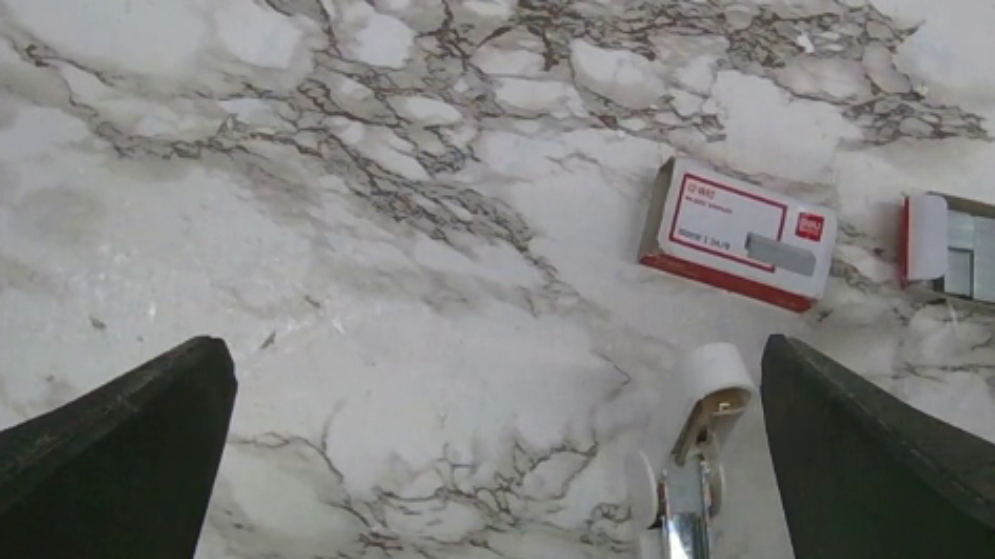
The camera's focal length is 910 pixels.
In the left-right direction, the red-and-white box at (743,240) is displaced from the claw by 8.4 cm right.
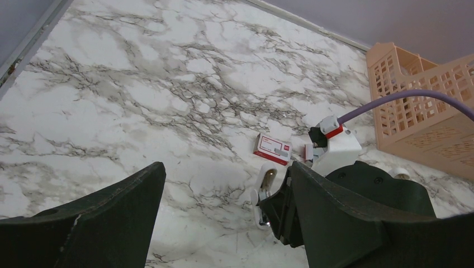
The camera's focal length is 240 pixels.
In the left-right direction, the red-and-white box at (274,150) is displaced from the claw by 7.4 cm right.
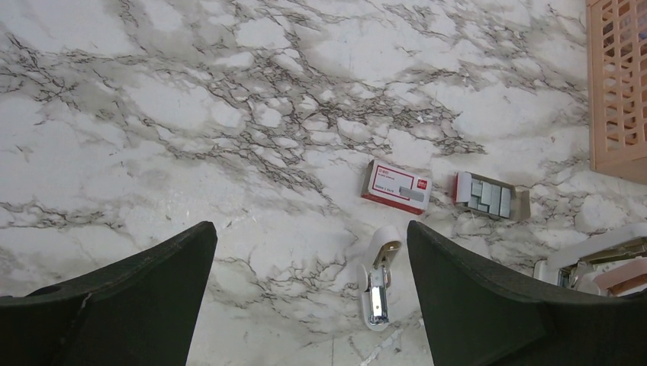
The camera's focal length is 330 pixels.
In the left-right direction, the red-and-white box at (394,187) is displaced from the claw by 7.8 cm right.
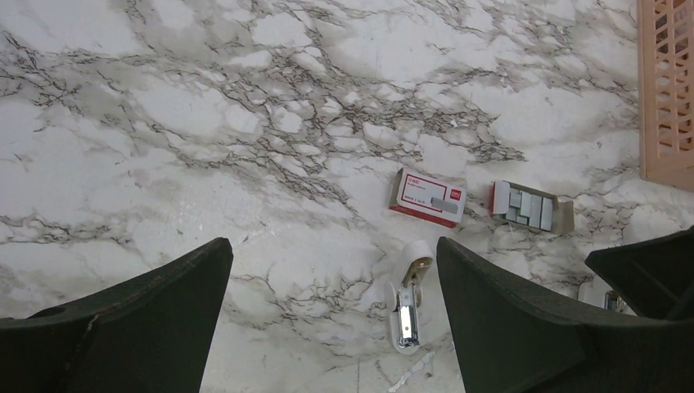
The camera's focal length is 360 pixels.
In the left-right direction, the red-and-white box at (430,200) is displaced from the claw by 8.4 cm right.
